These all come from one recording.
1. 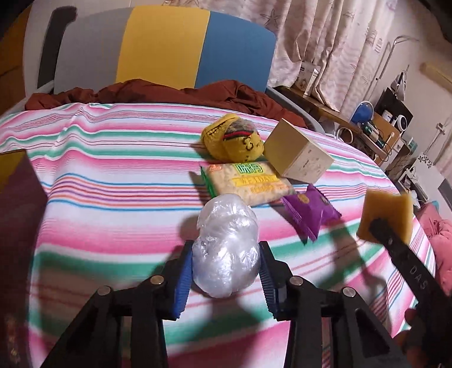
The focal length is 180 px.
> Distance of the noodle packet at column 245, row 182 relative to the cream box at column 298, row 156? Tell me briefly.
approx 6.9 centimetres
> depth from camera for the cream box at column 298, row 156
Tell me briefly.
Around 18.9 centimetres.
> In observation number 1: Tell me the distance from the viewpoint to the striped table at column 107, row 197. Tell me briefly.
I'd say 13.3 centimetres.
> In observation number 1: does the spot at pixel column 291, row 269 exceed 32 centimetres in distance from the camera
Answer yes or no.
no
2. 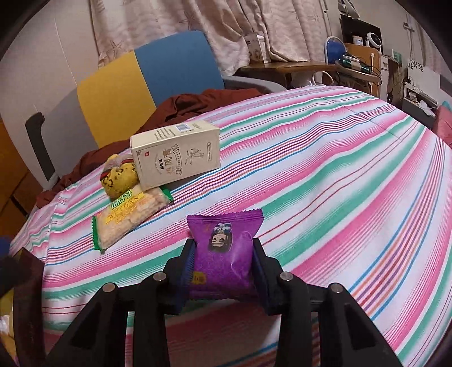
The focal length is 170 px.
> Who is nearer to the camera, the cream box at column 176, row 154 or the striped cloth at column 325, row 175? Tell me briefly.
The striped cloth, I think.
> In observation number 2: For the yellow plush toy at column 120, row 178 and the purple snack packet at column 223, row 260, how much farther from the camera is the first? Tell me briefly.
The yellow plush toy at column 120, row 178 sits 8.5 centimetres further back.
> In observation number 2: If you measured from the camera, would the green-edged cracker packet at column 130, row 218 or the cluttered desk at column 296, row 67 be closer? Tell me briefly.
The green-edged cracker packet is in front.
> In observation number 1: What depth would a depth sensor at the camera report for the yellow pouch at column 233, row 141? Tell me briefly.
Around 18.4 centimetres.
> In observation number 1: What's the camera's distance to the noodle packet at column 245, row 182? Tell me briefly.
Maybe 17.5 centimetres.
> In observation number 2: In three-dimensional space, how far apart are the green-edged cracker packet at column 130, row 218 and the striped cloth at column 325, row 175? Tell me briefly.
Straight line: 21.0 centimetres.
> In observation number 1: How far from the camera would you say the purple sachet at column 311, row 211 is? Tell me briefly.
16.9 centimetres, roughly.
